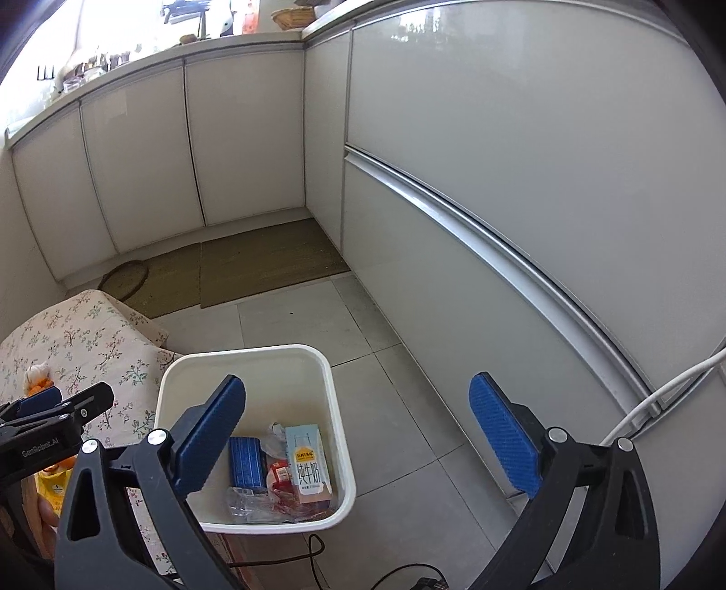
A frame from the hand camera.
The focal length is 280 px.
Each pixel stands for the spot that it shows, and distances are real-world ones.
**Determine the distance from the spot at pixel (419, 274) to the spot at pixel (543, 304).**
Looks like 0.237m.

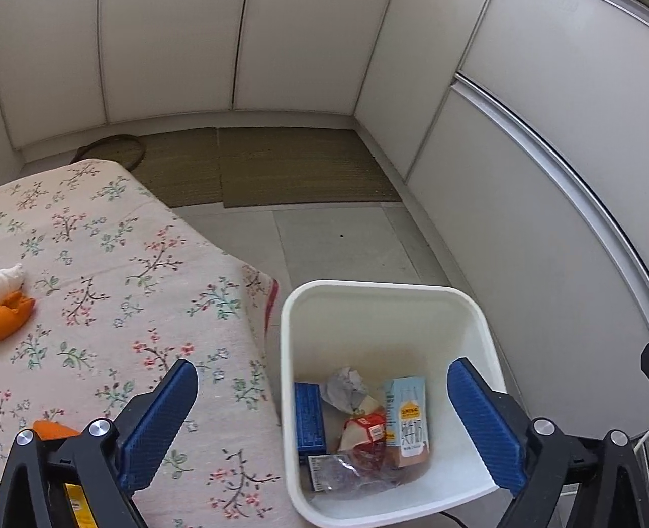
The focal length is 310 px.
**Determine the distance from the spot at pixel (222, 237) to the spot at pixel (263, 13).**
Looks like 0.619m.

